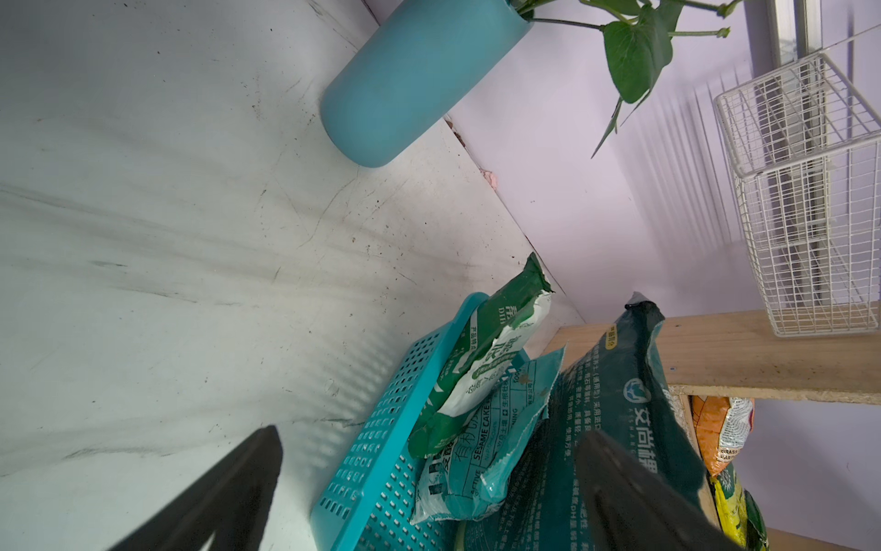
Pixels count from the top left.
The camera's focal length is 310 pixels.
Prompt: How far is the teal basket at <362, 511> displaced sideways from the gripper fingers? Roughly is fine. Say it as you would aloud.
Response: Four centimetres to the left

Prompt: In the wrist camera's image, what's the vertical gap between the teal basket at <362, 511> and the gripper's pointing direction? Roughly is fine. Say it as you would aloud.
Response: Twelve centimetres down

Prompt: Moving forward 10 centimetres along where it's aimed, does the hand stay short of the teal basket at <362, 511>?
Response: No

